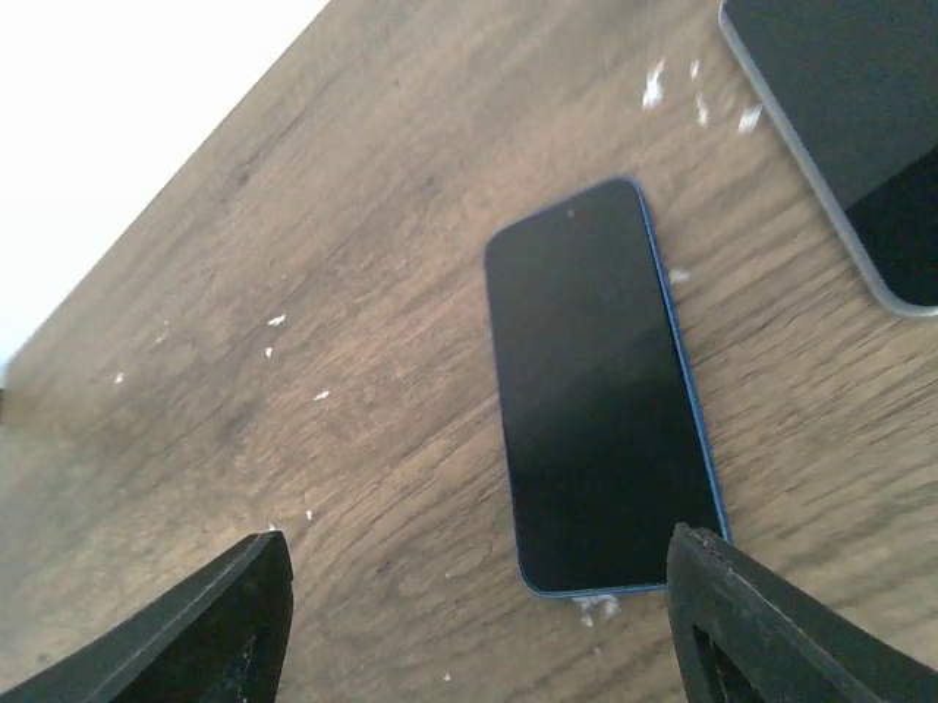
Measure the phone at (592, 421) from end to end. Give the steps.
True span ≈ 14.7 cm
Edge pixels: (541, 211), (634, 589)
Apparent span = √((634 - 541)² + (589 - 211)²) = 389 px
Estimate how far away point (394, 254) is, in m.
0.297
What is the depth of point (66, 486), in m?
0.430
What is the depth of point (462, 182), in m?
0.285
